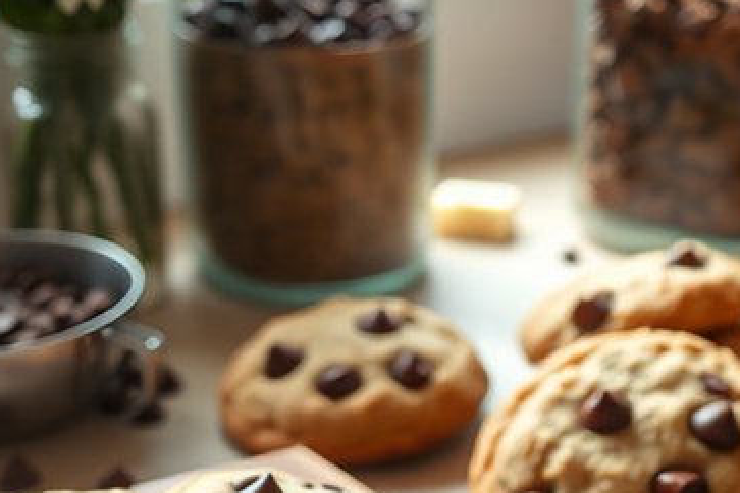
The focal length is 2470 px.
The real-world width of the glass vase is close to 48 mm.
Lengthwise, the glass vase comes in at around 88 mm.
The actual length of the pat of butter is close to 30 mm.
